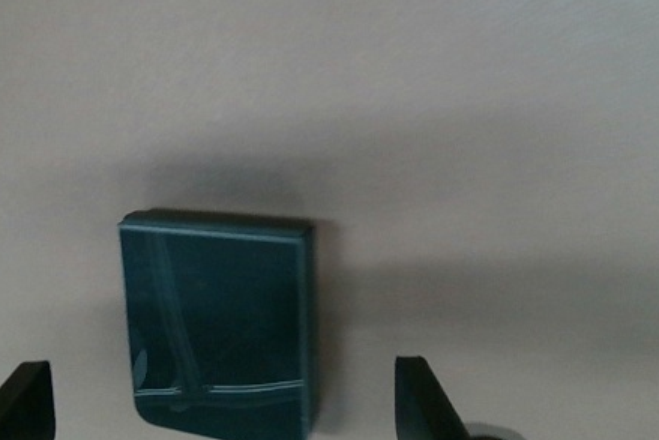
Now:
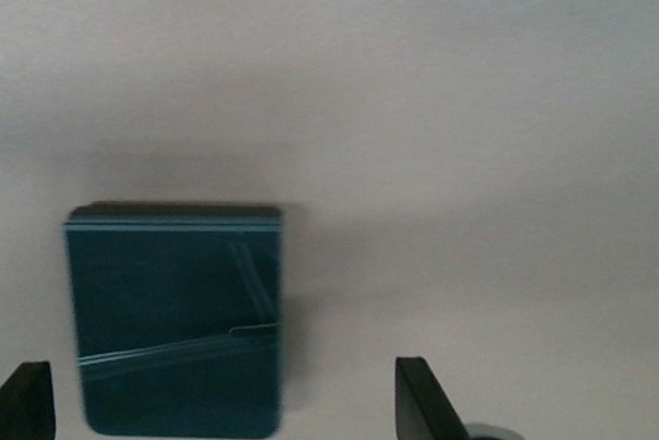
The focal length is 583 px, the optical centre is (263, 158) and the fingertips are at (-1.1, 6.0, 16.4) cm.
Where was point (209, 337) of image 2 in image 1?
[242, 340]
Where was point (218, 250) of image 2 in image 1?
[251, 257]
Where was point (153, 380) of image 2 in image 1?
[191, 378]
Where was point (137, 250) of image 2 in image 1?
[177, 251]
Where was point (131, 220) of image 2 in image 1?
[172, 224]
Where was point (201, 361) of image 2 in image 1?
[234, 363]
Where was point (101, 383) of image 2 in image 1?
[147, 375]
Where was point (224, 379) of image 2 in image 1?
[254, 383]
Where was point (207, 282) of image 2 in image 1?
[238, 287]
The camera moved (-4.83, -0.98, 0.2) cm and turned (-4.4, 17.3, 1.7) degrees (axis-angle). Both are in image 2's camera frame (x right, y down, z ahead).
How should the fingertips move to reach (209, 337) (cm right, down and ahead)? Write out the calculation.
Match in image 1: (242, 340)
Lens distortion: small
Corrected for the turn = (242, 340) rotated by (4.4, -17.3, -1.7) degrees = (66, 304)
Parallax in x = 66 - 209 = -143 px
Pixels from centre = 66 - 263 = -197 px
Depth = (focal length * move right - pixels from centre * move ahead) / parallax = (583 * (-4.83) - (-197) * 0.2) / (-143) = (-2815.89 - (-39.4)) / (-143) = -2776.49 / (-143) = 19.4 cm
Right of the camera = (x - centre x) * depth / focal length = (209 - 263) * 19.4 / 583 = -1.8 cm
Down from the camera = (y - centre y) * depth / focal length = (337 - 158) * 19.4 / 583 = 6.0 cm
From the fingertips = (right, down, depth) - fingertips = (-1.8, 6.0, 19.4) - (-1.1, 6.0, 16.4) = (-0.7, 0.0, 3.0) cm
If I closed now, would that point be between the fingertips? no
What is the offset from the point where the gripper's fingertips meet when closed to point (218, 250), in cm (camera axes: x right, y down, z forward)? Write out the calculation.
Match in image 1: (251, 257)
Lens distortion: small
Corrected for the turn = (251, 257) rotated by (4.4, -17.3, -1.7) degrees = (72, 218)
Parallax in x = 72 - 218 = -146 px
Pixels from centre = 72 - 263 = -191 px
Depth = (focal length * move right - pixels from centre * move ahead) / parallax = (583 * (-4.83) - (-191) * 0.2) / (-146) = (-2815.89 - (-38.2)) / (-146) = -2777.69 / (-146) = 19.0 cm
Right of the camera = (x - centre x) * depth / focal length = (218 - 263) * 19.0 / 583 = -1.5 cm
Down from the camera = (y - centre y) * depth / focal length = (250 - 158) * 19.0 / 583 = 3.0 cm
From the fingertips = (right, down, depth) - fingertips = (-1.5, 3.0, 19.0) - (-1.1, 6.0, 16.4) = (-0.4, -3.0, 2.6) cm
If I closed now, would that point be between the fingertips? no
